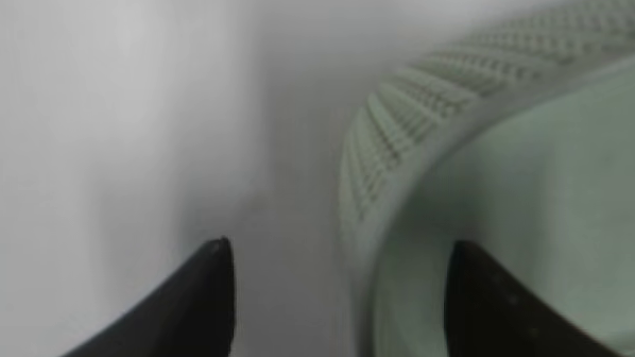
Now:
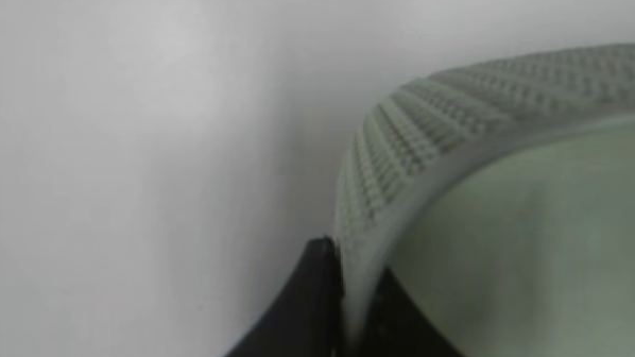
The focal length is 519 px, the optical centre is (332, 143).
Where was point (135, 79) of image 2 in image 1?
[47, 75]
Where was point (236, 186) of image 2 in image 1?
[195, 219]
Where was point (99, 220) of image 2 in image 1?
[11, 263]
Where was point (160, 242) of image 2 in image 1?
[96, 290]
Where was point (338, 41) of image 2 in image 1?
[335, 25]
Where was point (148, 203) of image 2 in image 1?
[76, 241]
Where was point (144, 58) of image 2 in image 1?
[59, 47]
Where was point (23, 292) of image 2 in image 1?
out of view
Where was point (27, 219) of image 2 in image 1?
out of view
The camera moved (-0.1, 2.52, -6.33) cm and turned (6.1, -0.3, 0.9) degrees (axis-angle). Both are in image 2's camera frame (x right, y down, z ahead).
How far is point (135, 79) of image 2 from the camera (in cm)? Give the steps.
In image 1: (47, 75)
Lens distortion: small
Without the rotation = (47, 75) rotated by (-6.1, 0.3, -0.9) degrees = (52, 135)
Disparity in x = 52 - 135 = -83 px
Pixels from centre = 52 - 332 = -280 px
Depth = (focal length * move right - pixels from centre * move ahead) / disparity = (519 * (-0.1) - (-280) * (-6.33)) / (-83) = (-51.9 - 1772.4) / (-83) = -1824.3 / (-83) = 22.0 cm
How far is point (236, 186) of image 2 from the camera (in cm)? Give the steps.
In image 1: (195, 219)
Lens distortion: small
Without the rotation = (195, 219) rotated by (-6.1, 0.3, -0.9) degrees = (197, 279)
Disparity in y = 279 - 186 = 93 px
Pixels from centre = 279 - 143 = 136 px
Depth = (focal length * move down - pixels from centre * move ahead) / disparity = (519 * 2.52 - 136 * (-6.33)) / 93 = (1307.88 - (-860.88)) / 93 = 2168.76 / 93 = 23.3 cm
